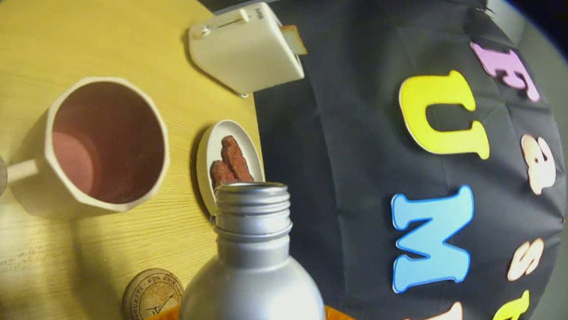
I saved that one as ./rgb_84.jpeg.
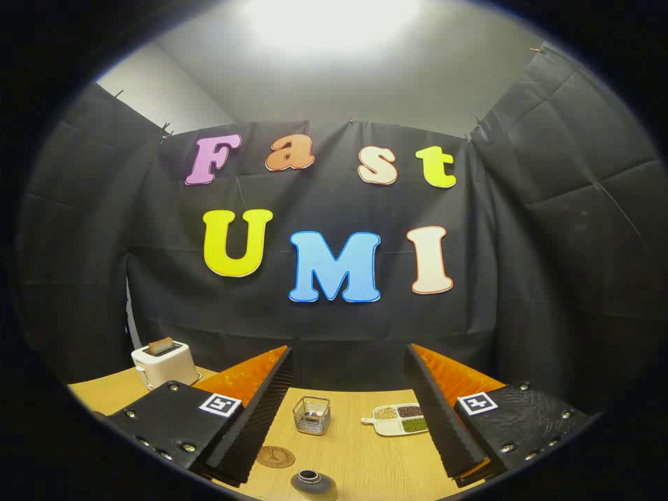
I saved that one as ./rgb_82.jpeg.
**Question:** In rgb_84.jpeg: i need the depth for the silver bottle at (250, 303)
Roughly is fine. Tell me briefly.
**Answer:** Roughly 70 mm from the viewpoint.

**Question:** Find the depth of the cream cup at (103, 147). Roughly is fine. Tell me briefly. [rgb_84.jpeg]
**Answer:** Around 147 mm.

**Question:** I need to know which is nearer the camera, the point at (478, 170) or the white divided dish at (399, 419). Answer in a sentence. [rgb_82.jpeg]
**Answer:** That's the white divided dish at (399, 419).

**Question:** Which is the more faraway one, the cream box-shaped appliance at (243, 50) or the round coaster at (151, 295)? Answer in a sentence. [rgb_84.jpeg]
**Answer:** It would be the cream box-shaped appliance.

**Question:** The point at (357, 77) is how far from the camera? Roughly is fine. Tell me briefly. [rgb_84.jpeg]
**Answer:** 698 mm from the camera.

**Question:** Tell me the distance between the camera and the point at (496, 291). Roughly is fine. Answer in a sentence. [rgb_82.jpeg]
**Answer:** Its depth is about 729 mm.

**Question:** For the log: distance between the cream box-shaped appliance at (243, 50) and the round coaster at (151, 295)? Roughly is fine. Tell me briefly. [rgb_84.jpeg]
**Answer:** About 421 mm.

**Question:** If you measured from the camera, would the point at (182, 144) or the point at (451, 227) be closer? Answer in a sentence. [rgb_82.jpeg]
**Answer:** The nearer one is the point at (451, 227).

